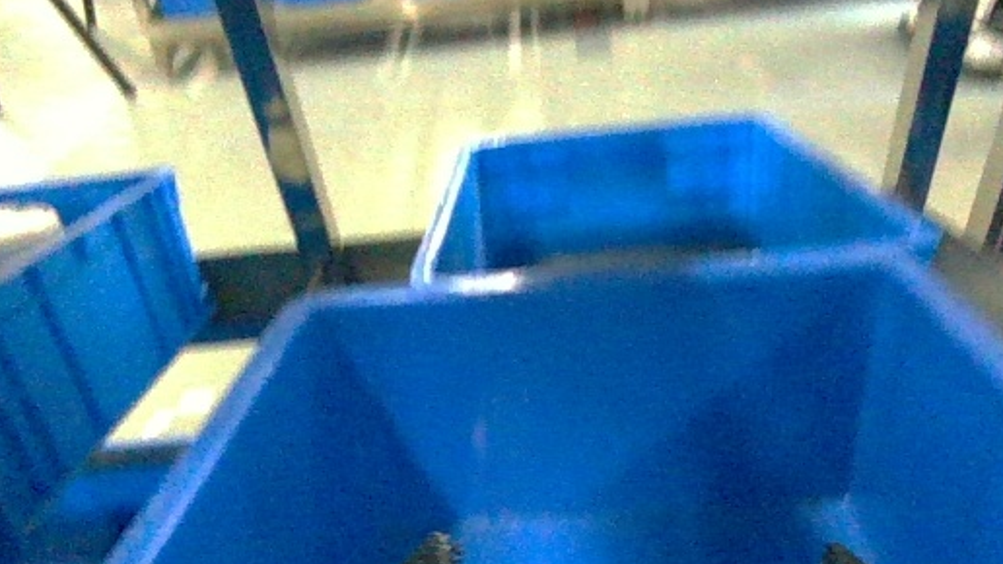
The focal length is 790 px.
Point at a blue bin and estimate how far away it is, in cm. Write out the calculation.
Pixel: (733, 183)
Edges: (668, 126), (675, 246)
Apparent size = √((675 − 668)² + (246 − 126)²) = 120 px
True size ≈ 13.1 cm
Distance = focal length × true size / apparent size = 790 × 13.1 / 120 = 86.2 cm
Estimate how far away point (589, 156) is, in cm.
84.7
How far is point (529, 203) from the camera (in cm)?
86.4
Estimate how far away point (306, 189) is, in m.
0.825
